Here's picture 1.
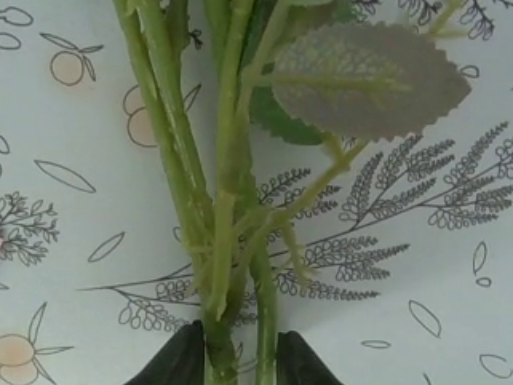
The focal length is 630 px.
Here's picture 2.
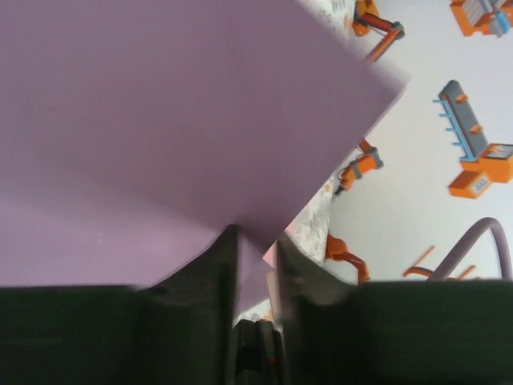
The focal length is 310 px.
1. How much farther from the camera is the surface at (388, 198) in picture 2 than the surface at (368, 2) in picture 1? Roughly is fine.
0.61 metres.
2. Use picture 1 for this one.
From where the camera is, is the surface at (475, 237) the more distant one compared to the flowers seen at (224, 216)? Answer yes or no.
Yes.
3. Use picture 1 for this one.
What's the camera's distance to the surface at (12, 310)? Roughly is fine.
0.15 metres.
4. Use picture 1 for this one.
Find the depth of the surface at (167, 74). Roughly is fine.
0.12 metres.
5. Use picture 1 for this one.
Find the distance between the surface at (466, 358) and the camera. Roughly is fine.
0.16 metres.
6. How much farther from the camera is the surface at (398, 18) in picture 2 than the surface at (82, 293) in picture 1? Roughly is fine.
0.55 metres.
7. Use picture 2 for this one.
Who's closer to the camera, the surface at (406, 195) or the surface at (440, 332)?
The surface at (440, 332).
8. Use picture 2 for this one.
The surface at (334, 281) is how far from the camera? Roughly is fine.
0.08 metres.
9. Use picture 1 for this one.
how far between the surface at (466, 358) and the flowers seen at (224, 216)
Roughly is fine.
0.08 metres.
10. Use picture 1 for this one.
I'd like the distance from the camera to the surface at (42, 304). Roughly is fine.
0.15 metres.
